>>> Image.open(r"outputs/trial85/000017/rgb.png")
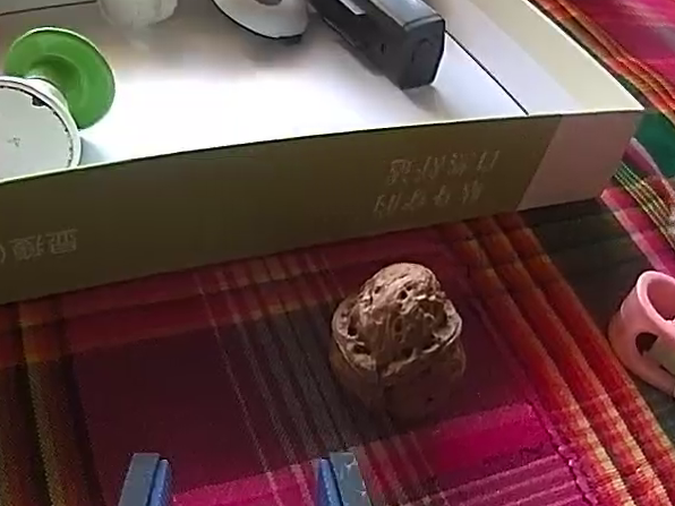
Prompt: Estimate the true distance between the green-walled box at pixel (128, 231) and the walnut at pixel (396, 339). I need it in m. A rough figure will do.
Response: 0.06

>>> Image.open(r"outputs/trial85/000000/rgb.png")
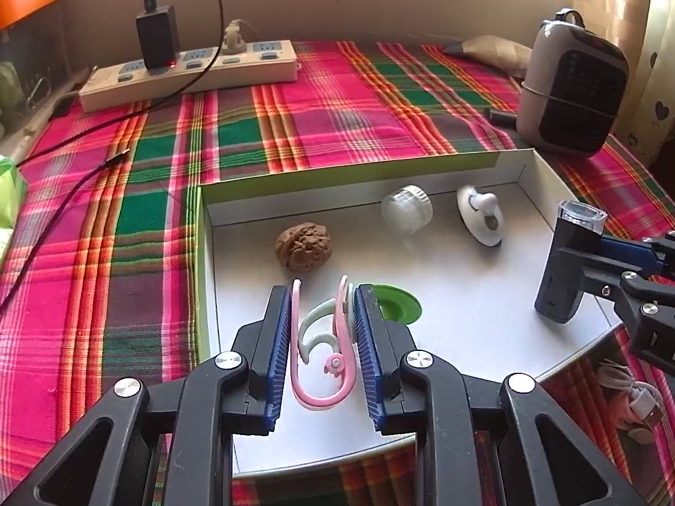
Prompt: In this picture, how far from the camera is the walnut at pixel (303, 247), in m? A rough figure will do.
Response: 0.17

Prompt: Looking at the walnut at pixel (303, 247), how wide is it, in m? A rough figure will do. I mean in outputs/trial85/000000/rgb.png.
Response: 0.03

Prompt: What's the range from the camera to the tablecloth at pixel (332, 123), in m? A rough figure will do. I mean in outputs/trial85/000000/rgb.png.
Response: 0.29

